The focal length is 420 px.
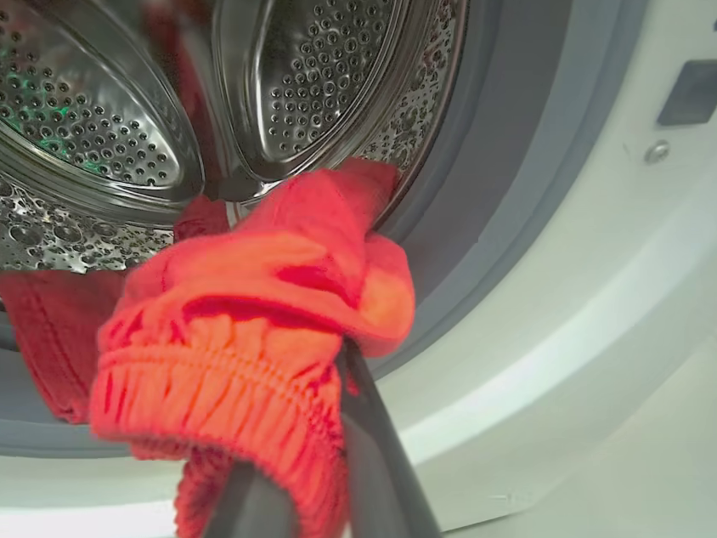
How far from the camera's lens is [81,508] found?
8.16 inches

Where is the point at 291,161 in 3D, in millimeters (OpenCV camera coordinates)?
(-75, -121, 471)

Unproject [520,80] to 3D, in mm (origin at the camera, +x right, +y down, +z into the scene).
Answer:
(47, -55, 129)

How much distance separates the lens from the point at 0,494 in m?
0.187

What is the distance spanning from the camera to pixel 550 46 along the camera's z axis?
0.400 feet

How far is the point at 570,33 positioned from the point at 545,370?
0.165 metres

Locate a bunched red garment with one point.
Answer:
[247, 311]

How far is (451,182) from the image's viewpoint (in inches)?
5.79

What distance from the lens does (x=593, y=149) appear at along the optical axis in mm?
153

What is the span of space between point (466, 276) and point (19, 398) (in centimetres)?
20.8

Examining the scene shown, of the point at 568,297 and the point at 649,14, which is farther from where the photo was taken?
the point at 568,297

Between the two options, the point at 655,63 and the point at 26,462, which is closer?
the point at 655,63

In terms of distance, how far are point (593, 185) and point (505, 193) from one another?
0.036 metres

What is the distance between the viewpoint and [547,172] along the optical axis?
5.98 inches

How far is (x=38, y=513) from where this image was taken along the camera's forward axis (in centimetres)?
19.8

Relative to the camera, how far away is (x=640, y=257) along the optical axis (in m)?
0.184

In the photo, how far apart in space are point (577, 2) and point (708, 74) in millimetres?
61
